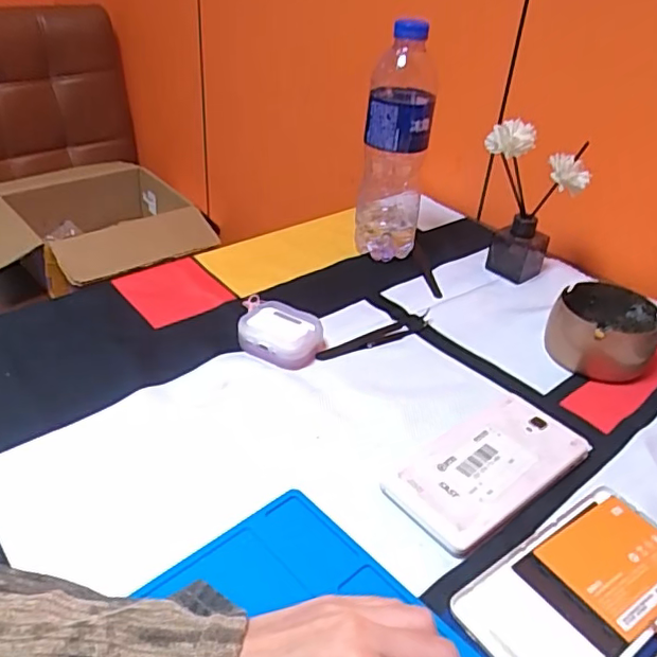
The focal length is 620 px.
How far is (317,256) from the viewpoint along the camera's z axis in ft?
2.140

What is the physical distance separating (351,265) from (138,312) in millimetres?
226

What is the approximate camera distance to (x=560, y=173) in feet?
1.904

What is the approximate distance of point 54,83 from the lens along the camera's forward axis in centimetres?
122.8

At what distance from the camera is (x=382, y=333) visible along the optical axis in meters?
0.541

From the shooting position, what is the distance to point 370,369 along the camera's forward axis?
511 millimetres

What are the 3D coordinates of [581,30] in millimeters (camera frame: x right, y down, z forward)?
(284, -335, 695)

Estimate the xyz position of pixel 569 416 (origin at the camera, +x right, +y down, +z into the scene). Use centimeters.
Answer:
(18.4, 6.8, 47.4)

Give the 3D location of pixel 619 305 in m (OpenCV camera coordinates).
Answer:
(0.262, -0.021, 0.557)

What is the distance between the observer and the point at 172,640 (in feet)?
0.882

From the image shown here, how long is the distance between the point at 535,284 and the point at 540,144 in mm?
185

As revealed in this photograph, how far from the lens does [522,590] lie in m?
0.349

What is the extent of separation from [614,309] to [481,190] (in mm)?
260

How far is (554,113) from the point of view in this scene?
713 mm

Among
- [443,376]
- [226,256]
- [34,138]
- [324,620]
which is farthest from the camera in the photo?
[34,138]

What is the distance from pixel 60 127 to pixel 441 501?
1205 millimetres

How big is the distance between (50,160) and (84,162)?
6.7cm

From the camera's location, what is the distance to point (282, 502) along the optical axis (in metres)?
0.386

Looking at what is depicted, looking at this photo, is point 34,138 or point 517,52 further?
point 34,138

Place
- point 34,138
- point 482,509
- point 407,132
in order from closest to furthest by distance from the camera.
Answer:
1. point 482,509
2. point 407,132
3. point 34,138

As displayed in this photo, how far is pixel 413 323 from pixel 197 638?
0.348 m
